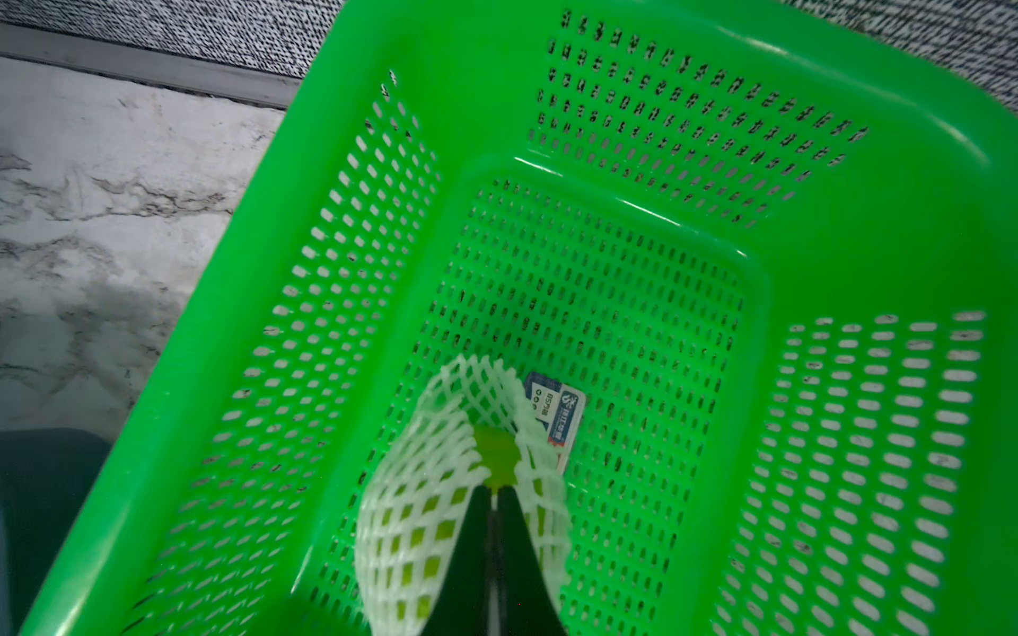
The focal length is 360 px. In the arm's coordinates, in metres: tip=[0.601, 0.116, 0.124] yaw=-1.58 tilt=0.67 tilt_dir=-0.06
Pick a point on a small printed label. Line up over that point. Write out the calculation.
Small printed label: pixel (556, 400)
Where the gripper would land: (491, 451)
Error right in the image ≈ 0.035 m
Error up in the image ≈ 0.024 m
Image right, in the arm's axes = (cos(yaw), sin(yaw)) = (cos(-1.58), sin(-1.58)) = (-0.009, -1.000)
Image up, in the arm's axes = (-sin(yaw), cos(yaw)) = (1.000, -0.009)
Move = error right × image right + error up × image up = 0.035 × (-0.009, -1.000) + 0.024 × (1.000, -0.009) = (0.024, -0.035) m
New position = tip + move = (0.601, 0.116) + (0.024, -0.035) = (0.625, 0.081) m
Length of the move = √(0.024² + (-0.035)²) = 0.042 m
Lined up before the move (within 0.02 m)? 0.042 ≥ 0.02, so no
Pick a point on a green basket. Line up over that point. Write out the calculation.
Green basket: pixel (684, 204)
Where the gripper would land: (491, 451)
Error right in the image ≈ 0.102 m
Error up in the image ≈ 0.121 m
Image right, in the arm's axes = (cos(yaw), sin(yaw)) = (cos(-1.58), sin(-1.58)) = (-0.009, -1.000)
Image up, in the arm's axes = (-sin(yaw), cos(yaw)) = (1.000, -0.009)
Move = error right × image right + error up × image up = 0.102 × (-0.009, -1.000) + 0.121 × (1.000, -0.009) = (0.120, -0.103) m
New position = tip + move = (0.601, 0.116) + (0.120, -0.103) = (0.721, 0.013) m
Length of the move = √(0.120² + (-0.103)²) = 0.158 m
Lined up before the move (within 0.02 m)? 0.158 ≥ 0.02, so no
